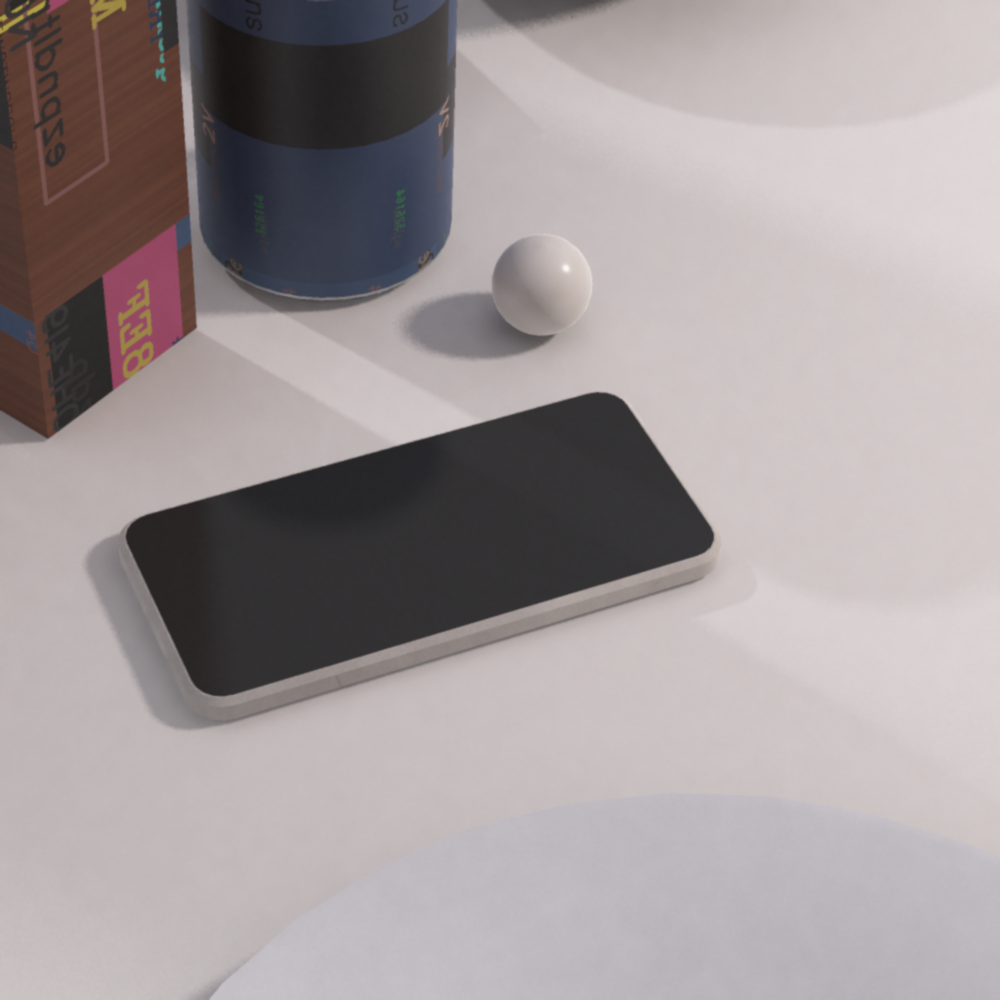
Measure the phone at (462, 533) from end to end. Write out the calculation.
Physical size ≈ 14.6 cm
Endpoints: (151, 628), (675, 469)
Size in the image = sqrt((675 - 151)^2 + (628 - 469)^2) = 548 px
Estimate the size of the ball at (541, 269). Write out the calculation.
Physical size ≈ 2.8 cm
Endpoints: (541, 234), (541, 334)
Size in the image = 334 - 234 = 100 px
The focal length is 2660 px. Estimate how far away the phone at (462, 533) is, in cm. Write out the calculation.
Distance from the camera = focal length * physical size / size in the image = 2660 * 14.6 / 548 = 70.9 cm
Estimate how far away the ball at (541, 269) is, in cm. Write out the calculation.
Distance from the camera = focal length * physical size / size in the image = 2660 * 2.8 / 100 = 74.5 cm
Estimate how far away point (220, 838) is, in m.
0.62
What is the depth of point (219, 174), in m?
0.74
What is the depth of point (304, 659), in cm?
65.3
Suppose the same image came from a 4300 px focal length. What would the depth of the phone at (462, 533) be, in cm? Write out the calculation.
Distance from the camera = focal length * physical size / size in the image = 4300 * 14.6 / 548 = 114.6 cm
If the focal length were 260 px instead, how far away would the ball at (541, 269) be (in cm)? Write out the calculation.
Distance from the camera = focal length * physical size / size in the image = 260 * 2.8 / 100 = 7.3 cm
